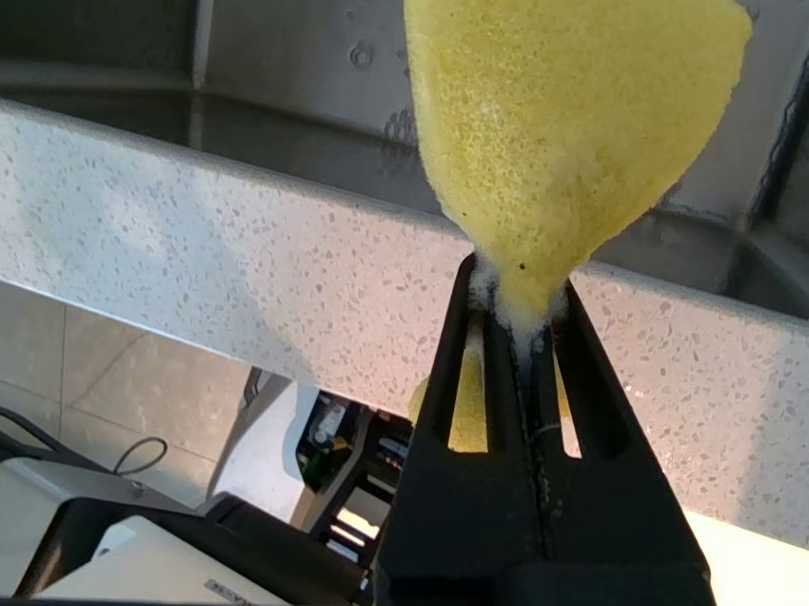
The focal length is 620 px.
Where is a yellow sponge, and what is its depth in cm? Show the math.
Location: (575, 44)
Endpoints: (419, 140), (705, 140)
Span in pixels = 705 - 419 = 286 px
True span ≈ 4.7 cm
Distance = focal length × true span / span in pixels = 620 × 4.7 / 286 = 10.2 cm
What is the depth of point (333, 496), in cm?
97.6
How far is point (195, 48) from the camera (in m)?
0.517
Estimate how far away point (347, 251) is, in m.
0.303
